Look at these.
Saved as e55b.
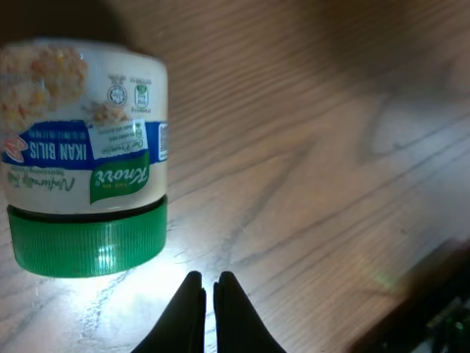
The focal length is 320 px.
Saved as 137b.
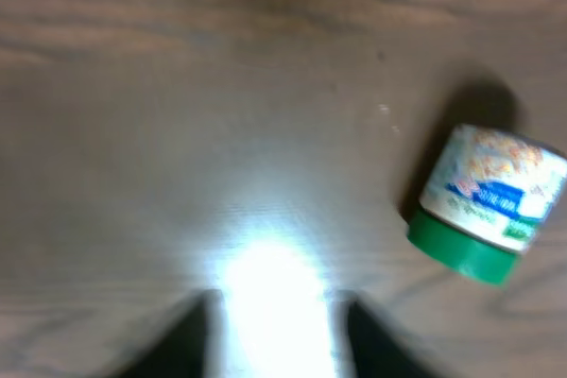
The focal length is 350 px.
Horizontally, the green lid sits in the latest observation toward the right.
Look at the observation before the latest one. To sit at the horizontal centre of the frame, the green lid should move right.
